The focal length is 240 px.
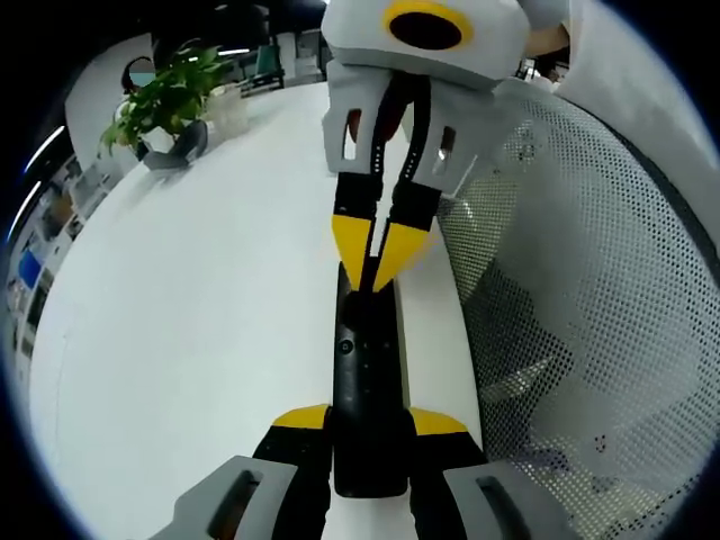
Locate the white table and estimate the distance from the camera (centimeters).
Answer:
(204, 325), 14.9 centimeters

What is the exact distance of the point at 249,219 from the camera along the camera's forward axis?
21.5 cm

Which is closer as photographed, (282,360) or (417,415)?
(417,415)

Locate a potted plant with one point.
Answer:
[168, 96]

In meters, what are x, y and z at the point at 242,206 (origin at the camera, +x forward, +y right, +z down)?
(0.229, -0.148, -0.094)

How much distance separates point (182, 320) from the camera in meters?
0.15

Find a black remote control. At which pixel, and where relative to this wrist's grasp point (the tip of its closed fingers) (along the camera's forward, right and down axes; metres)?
[365,360], offset (0.001, -0.002, -0.012)

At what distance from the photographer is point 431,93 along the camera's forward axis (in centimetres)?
8.0

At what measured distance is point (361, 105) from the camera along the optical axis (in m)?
0.09

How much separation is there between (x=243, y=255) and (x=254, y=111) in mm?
750

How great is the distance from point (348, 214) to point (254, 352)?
106mm

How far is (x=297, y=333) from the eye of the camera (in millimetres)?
149

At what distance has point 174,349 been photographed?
0.14 metres

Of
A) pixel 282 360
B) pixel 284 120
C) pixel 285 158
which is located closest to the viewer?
pixel 282 360

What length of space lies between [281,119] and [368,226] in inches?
21.48

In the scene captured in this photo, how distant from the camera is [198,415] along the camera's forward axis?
11.1 centimetres

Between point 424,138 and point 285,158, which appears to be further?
point 285,158

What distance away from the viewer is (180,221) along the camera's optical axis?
0.23m

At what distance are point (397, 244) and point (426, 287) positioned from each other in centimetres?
5.9

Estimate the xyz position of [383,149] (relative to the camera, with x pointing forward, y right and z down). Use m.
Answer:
(0.105, 0.005, -0.071)
